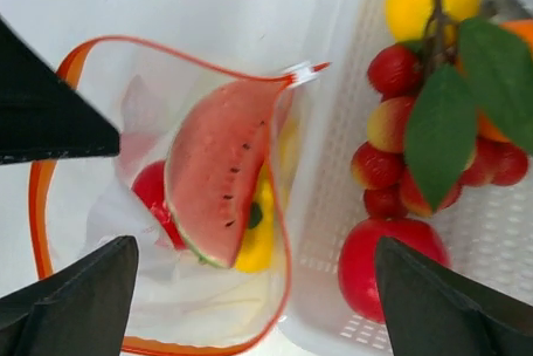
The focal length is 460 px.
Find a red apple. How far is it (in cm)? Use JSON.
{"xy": [357, 280], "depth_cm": 30.6}
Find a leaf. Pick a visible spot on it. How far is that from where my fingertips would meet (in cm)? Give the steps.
Where the fingertips would meet: at (254, 248), depth ≈ 14.9 cm
Leaf: at (440, 130), depth ≈ 27.0 cm
Ahead = object depth − fingertip depth = 27.0 − 14.9 = 12.1 cm
Right of the fingertips ≈ 10.8 cm
Down from the fingertips ≈ -5.4 cm
Distance = √(ahead² + right² + down²) = √(12.1² + 10.8² + (-5.4)²) = 17.1 cm
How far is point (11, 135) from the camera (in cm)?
18.5
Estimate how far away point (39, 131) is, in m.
0.19
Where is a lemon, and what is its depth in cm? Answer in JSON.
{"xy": [409, 5], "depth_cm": 31.8}
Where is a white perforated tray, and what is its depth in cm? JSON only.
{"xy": [513, 239], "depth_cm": 34.7}
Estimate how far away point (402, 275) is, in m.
0.12
